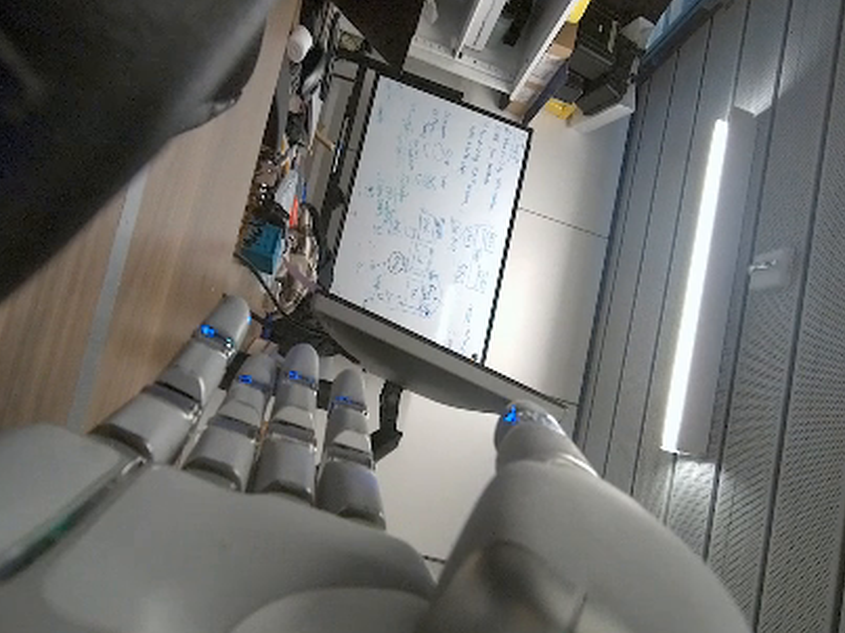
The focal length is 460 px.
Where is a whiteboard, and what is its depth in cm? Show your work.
Position in the image: (424, 235)
Edge pixels: (350, 200), (508, 236)
Size in the image = √((508 − 350)² + (236 − 200)²) = 162 px
Physical size ≈ 75.7 cm
Depth = focal length × physical size ÷ size in the image = 460 × 75.7 ÷ 162 = 215.0 cm
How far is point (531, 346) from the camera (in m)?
2.477
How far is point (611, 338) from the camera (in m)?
2.361
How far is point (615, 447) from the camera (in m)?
2.138
